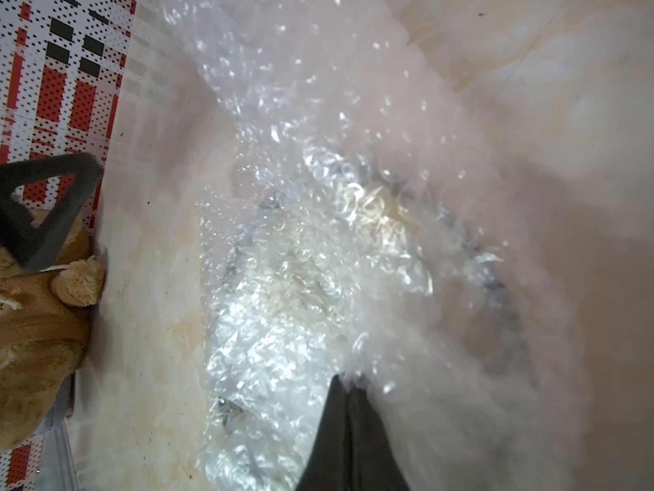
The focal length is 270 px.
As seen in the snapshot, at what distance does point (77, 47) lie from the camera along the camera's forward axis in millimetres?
440

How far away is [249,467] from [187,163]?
0.725 ft

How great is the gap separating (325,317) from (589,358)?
0.084 m

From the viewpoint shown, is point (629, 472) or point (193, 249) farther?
point (193, 249)

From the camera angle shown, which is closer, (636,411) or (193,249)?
(636,411)

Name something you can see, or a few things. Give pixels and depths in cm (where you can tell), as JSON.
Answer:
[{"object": "wrap", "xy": [283, 276], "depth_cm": 12.9}, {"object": "plate", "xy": [381, 212]}, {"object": "plush toy", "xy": [16, 323]}]

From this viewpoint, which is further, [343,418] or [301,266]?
[301,266]

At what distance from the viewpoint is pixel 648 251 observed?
6.6 centimetres

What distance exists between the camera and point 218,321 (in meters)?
0.157

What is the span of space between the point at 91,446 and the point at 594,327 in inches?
19.64

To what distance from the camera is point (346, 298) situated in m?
0.106

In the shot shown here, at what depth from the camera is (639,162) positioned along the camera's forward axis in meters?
0.068

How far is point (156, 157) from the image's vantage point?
302 millimetres

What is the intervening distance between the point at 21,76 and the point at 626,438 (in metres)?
0.671

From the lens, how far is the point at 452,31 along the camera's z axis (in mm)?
103

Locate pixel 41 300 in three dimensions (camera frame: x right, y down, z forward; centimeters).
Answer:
(-36.2, 6.5, 37.7)

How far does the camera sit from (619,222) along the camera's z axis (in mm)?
70

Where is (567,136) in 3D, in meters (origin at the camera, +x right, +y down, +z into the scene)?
(0.074, -0.031, 0.079)
